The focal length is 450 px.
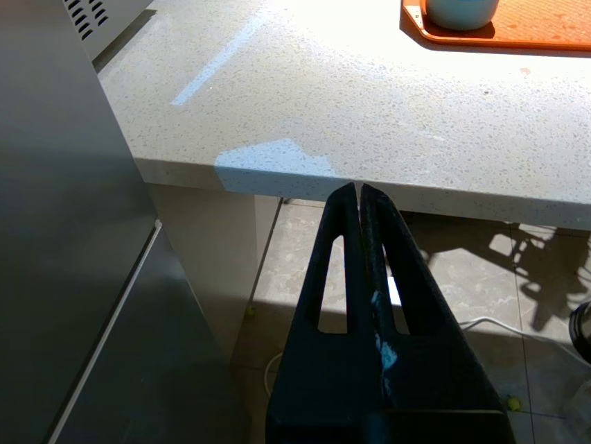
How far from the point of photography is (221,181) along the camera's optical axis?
44.6cm

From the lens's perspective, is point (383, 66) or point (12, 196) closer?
point (12, 196)

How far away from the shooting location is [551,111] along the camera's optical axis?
44.5 centimetres

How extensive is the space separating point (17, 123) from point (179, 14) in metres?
0.450

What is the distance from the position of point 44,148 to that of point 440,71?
0.407m

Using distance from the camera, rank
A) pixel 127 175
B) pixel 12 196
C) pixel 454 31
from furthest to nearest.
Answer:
pixel 454 31, pixel 127 175, pixel 12 196

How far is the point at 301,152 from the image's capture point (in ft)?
1.445

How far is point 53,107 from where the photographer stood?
31.6 centimetres

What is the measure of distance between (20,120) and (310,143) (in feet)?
0.802

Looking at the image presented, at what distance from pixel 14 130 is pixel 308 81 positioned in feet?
1.032

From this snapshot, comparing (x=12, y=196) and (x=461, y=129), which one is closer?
(x=12, y=196)

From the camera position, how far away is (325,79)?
516 millimetres

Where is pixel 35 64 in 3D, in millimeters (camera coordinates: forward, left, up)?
(298, 167, 101)

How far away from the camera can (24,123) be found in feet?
0.962

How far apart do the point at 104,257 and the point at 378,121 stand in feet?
0.943

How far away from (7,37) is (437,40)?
0.451m

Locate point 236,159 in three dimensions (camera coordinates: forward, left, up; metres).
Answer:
(0.439, 0.057, 0.060)

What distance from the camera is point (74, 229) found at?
348mm

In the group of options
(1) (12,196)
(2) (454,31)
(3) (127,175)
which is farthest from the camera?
(2) (454,31)

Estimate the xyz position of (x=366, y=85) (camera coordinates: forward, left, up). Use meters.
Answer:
(0.502, -0.079, 0.152)

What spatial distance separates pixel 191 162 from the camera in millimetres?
443

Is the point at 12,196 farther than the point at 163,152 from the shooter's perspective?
No

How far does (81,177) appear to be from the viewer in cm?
35.2
